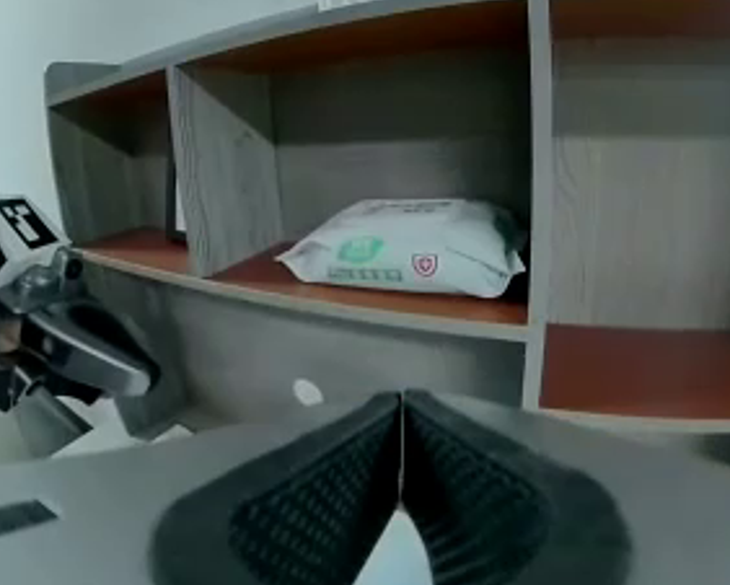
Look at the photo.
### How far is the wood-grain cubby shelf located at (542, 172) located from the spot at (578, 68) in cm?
approximately 15.1 cm

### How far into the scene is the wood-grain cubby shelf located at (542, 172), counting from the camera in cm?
approximately 20.3 cm

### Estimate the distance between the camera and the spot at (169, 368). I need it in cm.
approximately 71.8 cm

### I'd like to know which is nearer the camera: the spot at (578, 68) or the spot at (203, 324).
the spot at (578, 68)

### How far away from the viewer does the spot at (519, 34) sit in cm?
approximately 23.7 cm

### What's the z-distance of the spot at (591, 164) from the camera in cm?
approximately 29.2 cm

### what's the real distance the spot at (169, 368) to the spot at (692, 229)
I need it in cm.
approximately 80.9 cm

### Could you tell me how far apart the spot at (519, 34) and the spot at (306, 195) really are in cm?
approximately 28.5 cm

